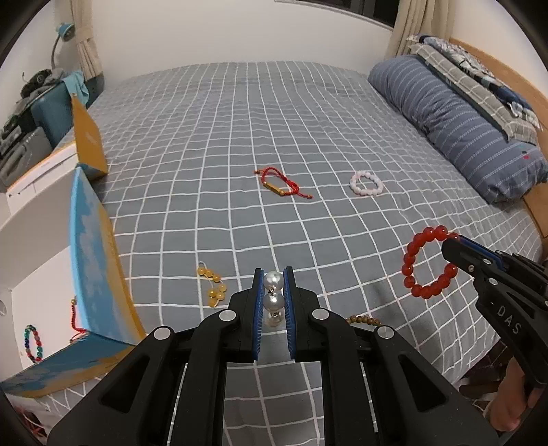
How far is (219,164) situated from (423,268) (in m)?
0.40

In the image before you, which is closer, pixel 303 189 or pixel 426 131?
pixel 303 189

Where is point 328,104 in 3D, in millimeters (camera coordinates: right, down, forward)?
(203, -438, 654)

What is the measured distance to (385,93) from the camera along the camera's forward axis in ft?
2.46

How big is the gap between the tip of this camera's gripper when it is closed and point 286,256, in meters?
0.13

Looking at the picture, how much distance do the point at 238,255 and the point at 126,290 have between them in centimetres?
15.7

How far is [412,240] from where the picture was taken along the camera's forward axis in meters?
0.29

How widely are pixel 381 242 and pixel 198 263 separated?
257 mm

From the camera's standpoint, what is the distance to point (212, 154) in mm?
397

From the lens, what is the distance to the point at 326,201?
328mm

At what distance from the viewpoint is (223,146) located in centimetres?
41.8

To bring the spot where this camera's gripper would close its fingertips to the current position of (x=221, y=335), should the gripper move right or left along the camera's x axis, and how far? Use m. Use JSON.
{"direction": "left", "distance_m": 0.017}

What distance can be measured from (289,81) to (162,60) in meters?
0.69

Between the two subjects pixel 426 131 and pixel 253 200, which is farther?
pixel 426 131

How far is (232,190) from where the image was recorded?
333 millimetres

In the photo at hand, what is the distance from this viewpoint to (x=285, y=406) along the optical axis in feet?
0.50

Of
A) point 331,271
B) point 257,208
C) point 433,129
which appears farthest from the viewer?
point 433,129

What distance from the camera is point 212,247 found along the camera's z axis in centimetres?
26.3

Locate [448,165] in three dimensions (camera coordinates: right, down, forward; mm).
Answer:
(559, -190, 475)

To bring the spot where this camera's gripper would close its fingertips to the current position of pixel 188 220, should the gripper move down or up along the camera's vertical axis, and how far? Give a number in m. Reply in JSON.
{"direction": "up", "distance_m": 0.042}

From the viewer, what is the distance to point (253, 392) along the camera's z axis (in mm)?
162

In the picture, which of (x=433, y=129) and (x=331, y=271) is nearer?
(x=331, y=271)

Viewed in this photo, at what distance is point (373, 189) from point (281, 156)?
7.48 inches

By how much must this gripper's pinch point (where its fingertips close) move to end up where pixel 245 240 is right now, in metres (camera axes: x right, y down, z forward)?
(-0.035, -0.015, 0.144)

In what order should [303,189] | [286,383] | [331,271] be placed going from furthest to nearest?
[303,189]
[331,271]
[286,383]

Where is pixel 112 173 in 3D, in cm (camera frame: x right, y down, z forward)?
(-35.4, -11.5, 36.0)

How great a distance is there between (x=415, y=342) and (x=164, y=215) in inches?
15.37
